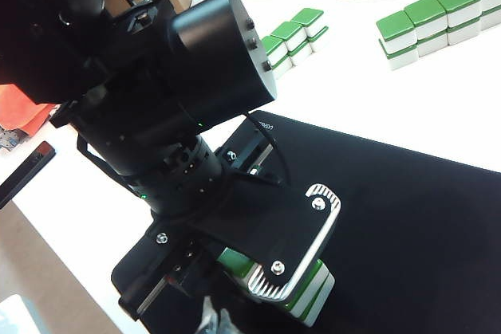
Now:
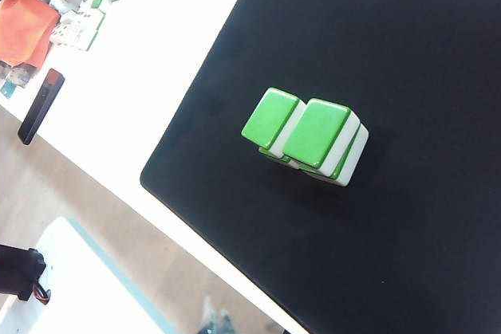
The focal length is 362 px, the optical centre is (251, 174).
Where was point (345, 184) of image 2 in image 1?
[310, 326]
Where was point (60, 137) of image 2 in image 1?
[36, 211]
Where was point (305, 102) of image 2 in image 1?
hidden
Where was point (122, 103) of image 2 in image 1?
[110, 193]
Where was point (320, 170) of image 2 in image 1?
[291, 312]
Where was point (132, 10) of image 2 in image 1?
hidden
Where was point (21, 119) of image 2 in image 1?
out of view
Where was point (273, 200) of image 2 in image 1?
[242, 326]
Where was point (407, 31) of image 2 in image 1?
[372, 198]
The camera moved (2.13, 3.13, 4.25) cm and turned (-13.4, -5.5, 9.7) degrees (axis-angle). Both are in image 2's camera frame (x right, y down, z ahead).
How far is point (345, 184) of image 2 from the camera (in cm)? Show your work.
Match in image 1: (310, 326)
Lens distortion: small
With the camera's turn undone = (310, 326) rotated by (13.4, 5.5, -9.7) degrees = (358, 222)
Disparity in y = 222 - 184 = 38 px
Pixels from centre = 222 - 174 = 48 px
Depth = (focal length * move down - pixels from centre * move ahead) / disparity = (362 * 3.13 - 48 * 4.25) / 38 = (1133.06 - 204) / 38 = 929.06 / 38 = 24.4 cm
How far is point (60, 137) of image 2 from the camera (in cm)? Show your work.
Match in image 1: (36, 211)
Lens distortion: small
With the camera's turn undone = (36, 211) rotated by (13.4, 5.5, -9.7) degrees = (84, 158)
Disparity in x = 84 - 60 = 24 px
Pixels from centre = 84 - 251 = -167 px
Depth = (focal length * move right - pixels from centre * move ahead) / disparity = (362 * 2.13 - (-167) * 4.25) / 24 = (771.06 - (-709.75)) / 24 = 1480.81 / 24 = 61.7 cm
